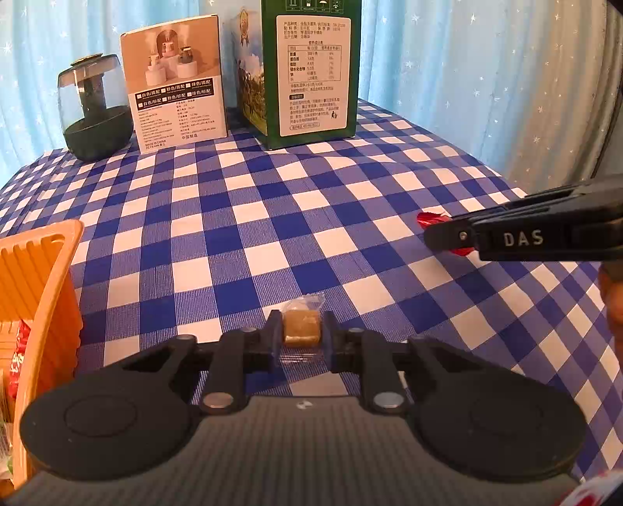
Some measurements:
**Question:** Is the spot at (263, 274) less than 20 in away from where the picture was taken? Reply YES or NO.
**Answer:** YES

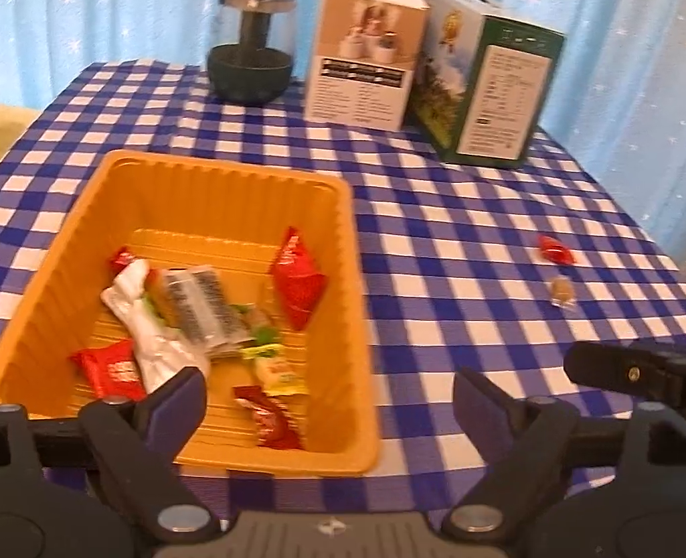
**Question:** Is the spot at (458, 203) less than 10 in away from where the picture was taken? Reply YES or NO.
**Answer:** NO

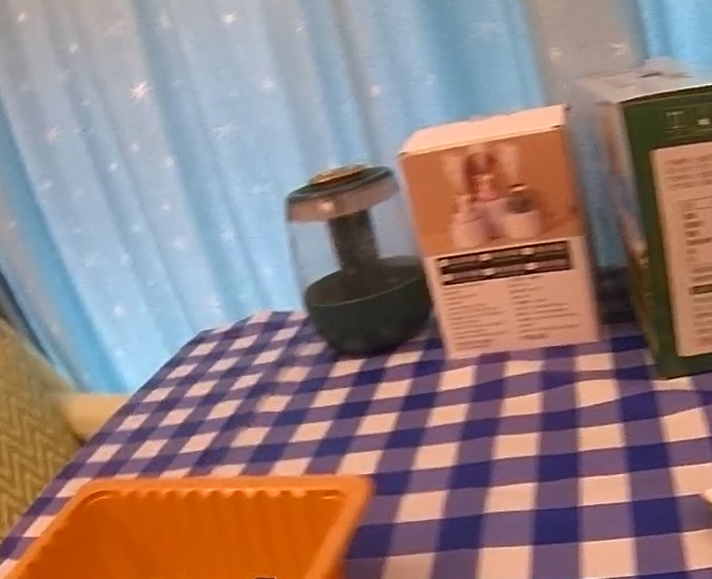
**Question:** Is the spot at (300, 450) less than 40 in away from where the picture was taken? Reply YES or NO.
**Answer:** YES

